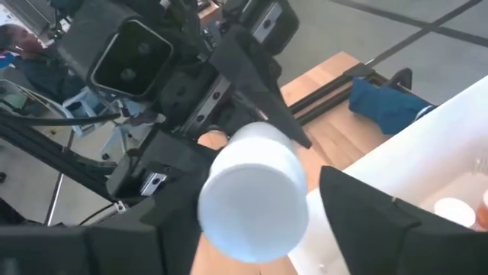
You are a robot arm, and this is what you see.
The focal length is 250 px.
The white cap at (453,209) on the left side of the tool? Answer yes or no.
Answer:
no
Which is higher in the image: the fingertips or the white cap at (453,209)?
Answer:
the fingertips
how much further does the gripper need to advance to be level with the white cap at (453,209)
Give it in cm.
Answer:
18 cm
